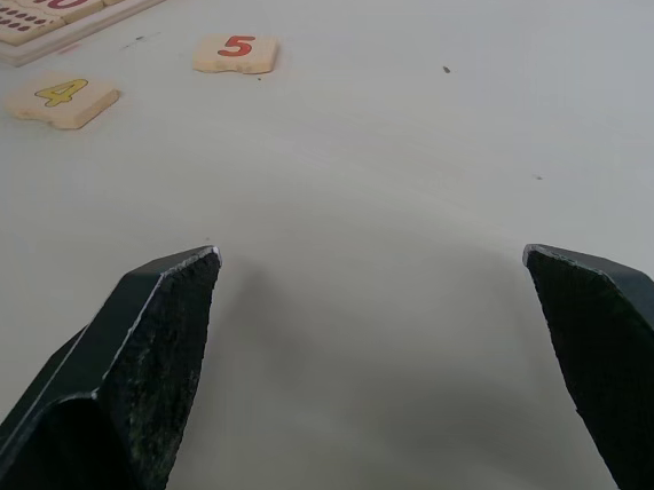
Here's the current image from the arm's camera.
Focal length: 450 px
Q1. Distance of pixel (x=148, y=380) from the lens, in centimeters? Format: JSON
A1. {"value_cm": 6.5}

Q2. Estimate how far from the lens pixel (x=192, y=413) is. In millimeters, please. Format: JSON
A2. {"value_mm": 88}

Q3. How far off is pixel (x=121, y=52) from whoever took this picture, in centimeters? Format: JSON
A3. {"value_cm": 19.5}

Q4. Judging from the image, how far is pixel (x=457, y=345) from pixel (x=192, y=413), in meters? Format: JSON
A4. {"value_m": 0.058}

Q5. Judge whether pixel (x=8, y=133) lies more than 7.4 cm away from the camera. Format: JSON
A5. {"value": true}

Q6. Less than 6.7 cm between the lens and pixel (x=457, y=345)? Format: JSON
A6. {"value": false}

